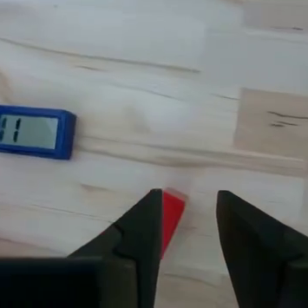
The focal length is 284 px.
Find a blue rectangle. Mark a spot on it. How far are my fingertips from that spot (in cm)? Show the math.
Where the fingertips would meet: pixel (191, 202), depth: about 10.9 cm
Blue rectangle: pixel (29, 133), depth: about 20.5 cm
Ahead = object depth - fingertip depth = 20.5 - 10.9 = 9.6 cm
Right of the fingertips: about -10.8 cm
Down from the fingertips: about -3.4 cm
Total distance = sqrt(ahead^2 + right^2 + down^2) = sqrt(9.6^2 + (-10.8)^2 + (-3.4)^2) = 14.8 cm
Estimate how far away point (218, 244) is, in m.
0.20
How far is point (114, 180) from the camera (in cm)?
20.8
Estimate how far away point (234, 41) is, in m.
0.20
